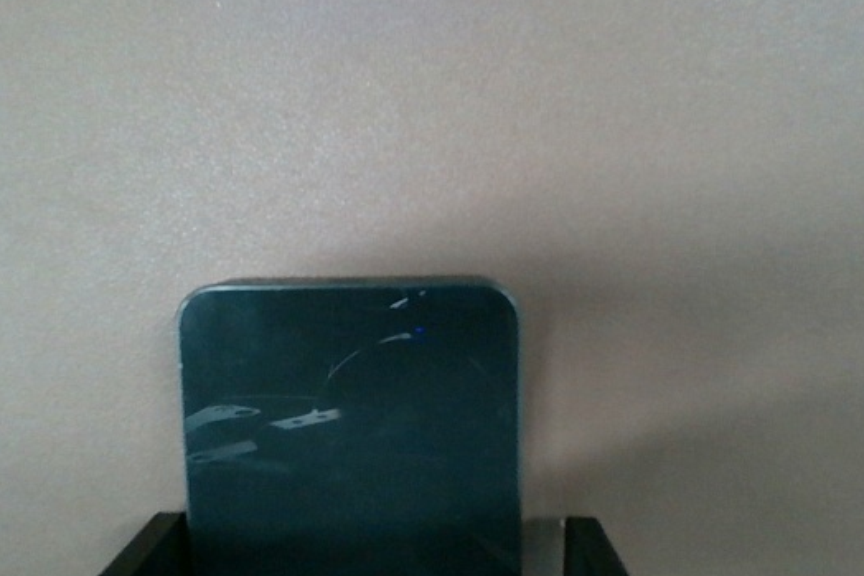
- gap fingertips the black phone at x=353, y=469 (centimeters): 3.4
